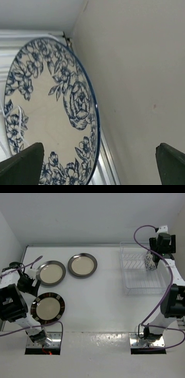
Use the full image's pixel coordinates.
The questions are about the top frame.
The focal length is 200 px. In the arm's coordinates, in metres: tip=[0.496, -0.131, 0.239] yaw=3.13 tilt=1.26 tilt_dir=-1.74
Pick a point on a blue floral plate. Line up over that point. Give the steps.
Blue floral plate: pixel (52, 120)
Spot straight below the gripper: (51, 170)
Gap right in the picture ≈ -0.009 m
Gap up in the picture ≈ 0.063 m
Picture right, in the arm's axes = (cos(yaw), sin(yaw)) = (cos(3.13), sin(3.13)) = (-1.000, 0.012)
Picture up, in the arm's axes = (-sin(yaw), cos(yaw)) = (-0.012, -1.000)
Move = gap right × picture right + gap up × picture up = -0.009 × (-1.000, 0.012) + 0.063 × (-0.012, -1.000) = (0.008, -0.063) m
Goal = tip + move = (0.496, -0.131) + (0.008, -0.063) = (0.504, -0.194) m
Length of the move = √(0.008² + (-0.063)²) = 0.064 m
Lined up already (within 0.02 m)? 0.064 ≥ 0.02, so no
